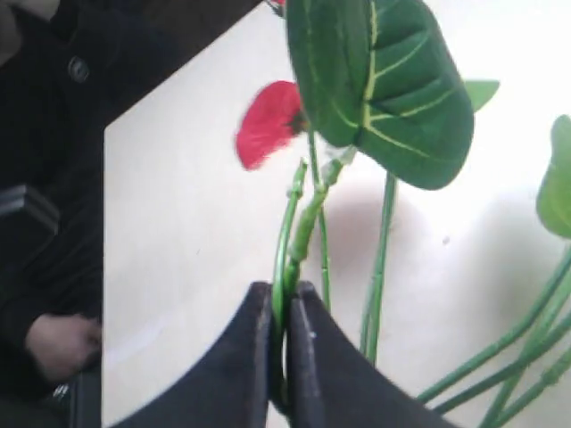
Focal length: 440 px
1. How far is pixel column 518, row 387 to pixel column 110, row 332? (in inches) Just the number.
14.0
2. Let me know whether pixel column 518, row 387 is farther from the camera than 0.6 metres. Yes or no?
No
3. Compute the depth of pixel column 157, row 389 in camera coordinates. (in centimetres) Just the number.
36.4
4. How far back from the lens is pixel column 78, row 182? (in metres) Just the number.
0.850
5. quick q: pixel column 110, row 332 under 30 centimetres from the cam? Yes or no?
No
